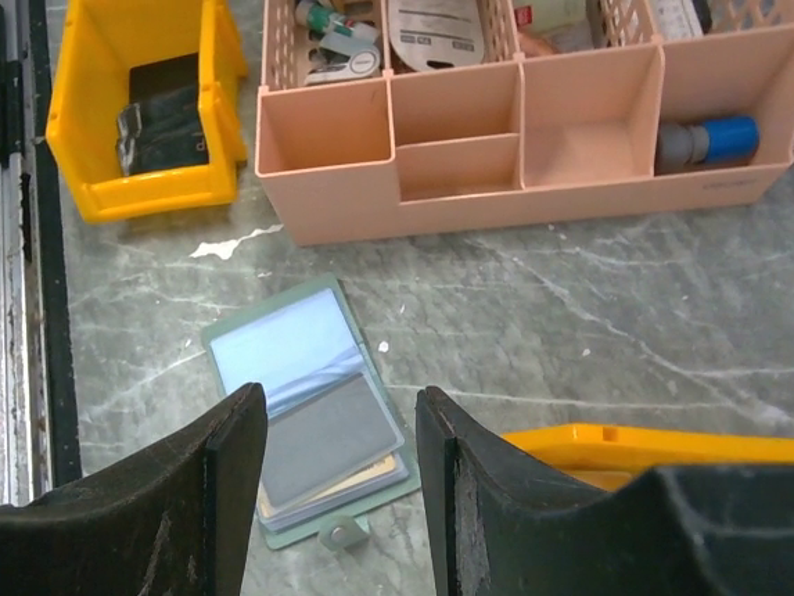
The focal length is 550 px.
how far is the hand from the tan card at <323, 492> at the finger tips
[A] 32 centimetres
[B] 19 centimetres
[B]
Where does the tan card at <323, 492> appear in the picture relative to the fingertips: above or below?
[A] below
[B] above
[A]
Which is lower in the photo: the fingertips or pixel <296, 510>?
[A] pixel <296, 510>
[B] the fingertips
[A]
